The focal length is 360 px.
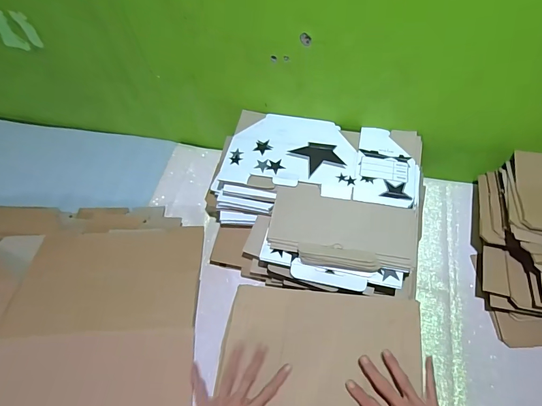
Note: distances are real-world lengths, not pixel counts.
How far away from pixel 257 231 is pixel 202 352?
0.252 metres

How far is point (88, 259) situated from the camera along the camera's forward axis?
79.7 cm

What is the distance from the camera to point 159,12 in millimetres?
669

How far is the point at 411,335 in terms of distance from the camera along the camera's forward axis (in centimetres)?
57.5

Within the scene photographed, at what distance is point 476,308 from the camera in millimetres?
684

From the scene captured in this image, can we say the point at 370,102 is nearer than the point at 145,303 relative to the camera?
Yes

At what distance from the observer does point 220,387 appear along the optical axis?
22.45 inches

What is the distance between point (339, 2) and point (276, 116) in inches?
11.30

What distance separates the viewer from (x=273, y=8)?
596mm

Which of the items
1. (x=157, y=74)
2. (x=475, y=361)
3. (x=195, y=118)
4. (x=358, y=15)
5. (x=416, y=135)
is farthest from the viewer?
(x=195, y=118)

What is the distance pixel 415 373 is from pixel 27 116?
1126 millimetres

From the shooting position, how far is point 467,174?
2.654 ft

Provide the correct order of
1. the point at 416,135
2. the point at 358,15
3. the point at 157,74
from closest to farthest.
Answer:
the point at 358,15 < the point at 416,135 < the point at 157,74

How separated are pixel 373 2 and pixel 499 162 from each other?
0.462 metres

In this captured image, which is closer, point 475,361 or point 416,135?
point 475,361

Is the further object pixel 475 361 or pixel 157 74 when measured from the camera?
pixel 157 74

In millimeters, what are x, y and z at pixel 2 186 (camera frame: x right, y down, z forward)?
(-625, -39, 967)

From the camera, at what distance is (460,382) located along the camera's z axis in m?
0.626

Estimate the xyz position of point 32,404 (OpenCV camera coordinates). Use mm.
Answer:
(-421, 363, 726)

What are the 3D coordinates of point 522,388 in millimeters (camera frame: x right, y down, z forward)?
(453, 334, 596)

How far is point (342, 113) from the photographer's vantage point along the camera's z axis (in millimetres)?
757

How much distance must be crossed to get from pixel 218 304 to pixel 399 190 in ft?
1.414

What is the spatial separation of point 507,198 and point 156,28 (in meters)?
0.749
